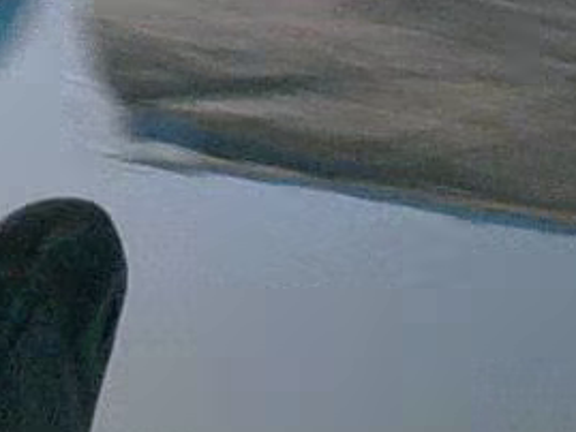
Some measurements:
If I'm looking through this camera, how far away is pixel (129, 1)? Somewhere near 0.439 meters.
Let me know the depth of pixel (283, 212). 0.506 meters.
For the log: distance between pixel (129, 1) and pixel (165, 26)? That's roughly 0.022 meters.
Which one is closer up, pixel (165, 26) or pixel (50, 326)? Pixel (50, 326) is closest.
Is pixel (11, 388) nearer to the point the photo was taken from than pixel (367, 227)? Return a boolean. True
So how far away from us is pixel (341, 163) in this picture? I'd say 0.471 meters.
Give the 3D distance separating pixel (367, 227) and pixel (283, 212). 0.050 meters
